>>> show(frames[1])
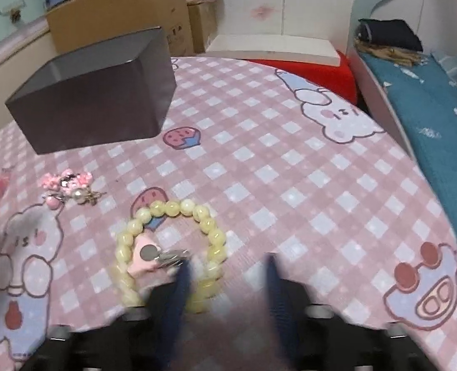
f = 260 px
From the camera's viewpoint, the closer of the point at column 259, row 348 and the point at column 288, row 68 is the point at column 259, row 348.
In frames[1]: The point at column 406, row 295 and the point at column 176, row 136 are 193 millimeters apart.
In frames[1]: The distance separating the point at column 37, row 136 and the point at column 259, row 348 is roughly 248 millimeters.
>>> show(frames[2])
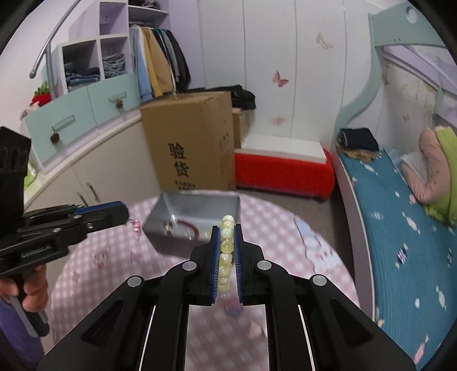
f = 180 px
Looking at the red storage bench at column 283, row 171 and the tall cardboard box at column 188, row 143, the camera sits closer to the tall cardboard box.
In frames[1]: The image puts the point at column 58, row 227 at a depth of 151 millimeters.
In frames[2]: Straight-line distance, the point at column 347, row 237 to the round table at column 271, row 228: 1081 millimeters.
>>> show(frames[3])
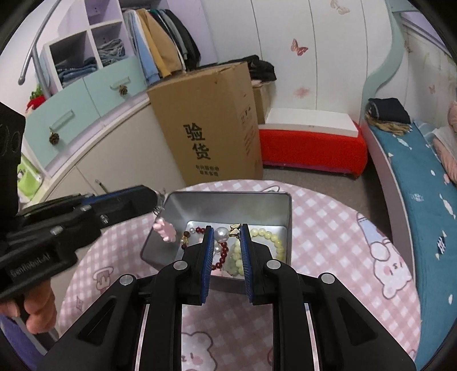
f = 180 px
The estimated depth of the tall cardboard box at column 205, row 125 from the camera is 787 millimeters.
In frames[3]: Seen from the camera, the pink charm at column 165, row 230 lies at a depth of 109 millimeters.
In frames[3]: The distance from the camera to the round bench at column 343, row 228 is 195 millimeters.
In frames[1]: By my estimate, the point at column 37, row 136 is 193 millimeters from the camera.
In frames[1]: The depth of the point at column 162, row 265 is 129 millimeters.
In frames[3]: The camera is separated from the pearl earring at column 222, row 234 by 128 millimeters.
